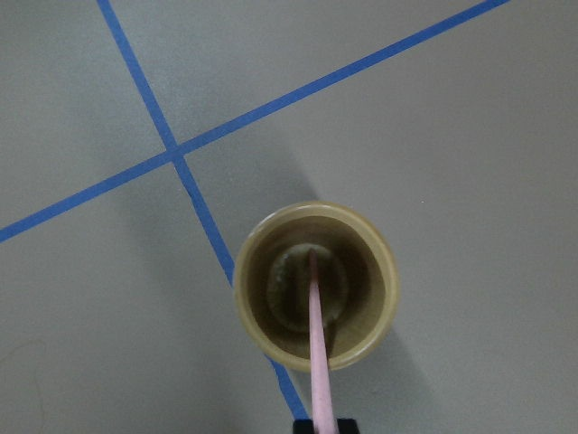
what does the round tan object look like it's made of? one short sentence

It looks like smooth hard plastic or glazed ceramic.

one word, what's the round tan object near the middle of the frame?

cup

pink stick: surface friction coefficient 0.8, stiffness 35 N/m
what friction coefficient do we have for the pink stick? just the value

0.8

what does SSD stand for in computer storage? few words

solid-state drive

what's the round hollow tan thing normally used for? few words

holding drinks

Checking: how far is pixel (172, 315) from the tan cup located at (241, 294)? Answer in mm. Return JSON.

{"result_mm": 131}

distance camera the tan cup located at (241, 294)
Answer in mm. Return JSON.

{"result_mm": 215}

